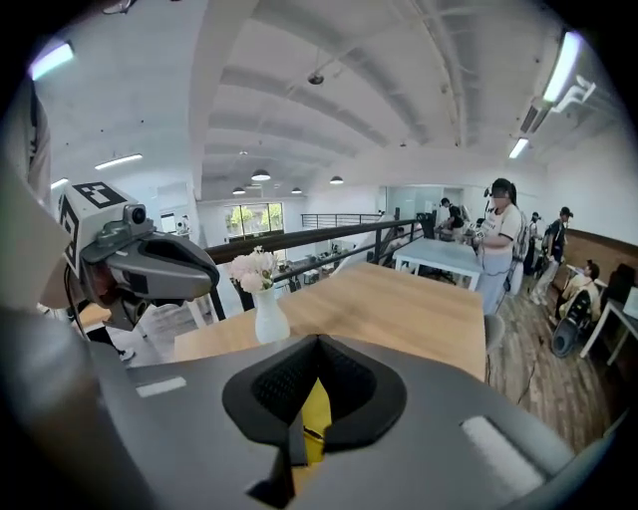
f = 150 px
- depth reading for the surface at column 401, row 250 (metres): 1.50
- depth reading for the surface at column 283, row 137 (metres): 3.99
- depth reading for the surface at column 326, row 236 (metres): 1.03
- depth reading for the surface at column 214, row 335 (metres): 0.45
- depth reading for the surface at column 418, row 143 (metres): 3.89
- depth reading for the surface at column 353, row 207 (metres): 6.69
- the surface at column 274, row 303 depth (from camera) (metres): 0.40
